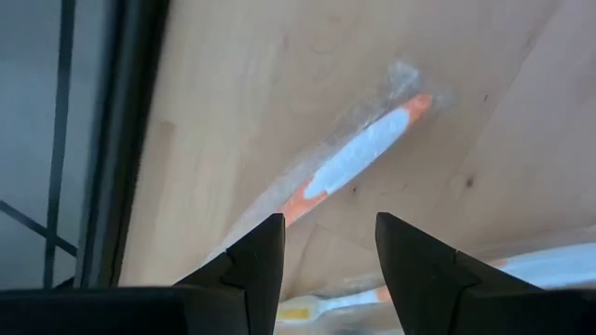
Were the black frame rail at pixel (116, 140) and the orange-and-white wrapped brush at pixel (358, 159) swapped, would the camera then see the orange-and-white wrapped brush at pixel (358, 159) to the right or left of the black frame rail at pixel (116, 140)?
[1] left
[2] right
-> 1
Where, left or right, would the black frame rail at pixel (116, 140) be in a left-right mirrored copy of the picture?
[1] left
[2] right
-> 2
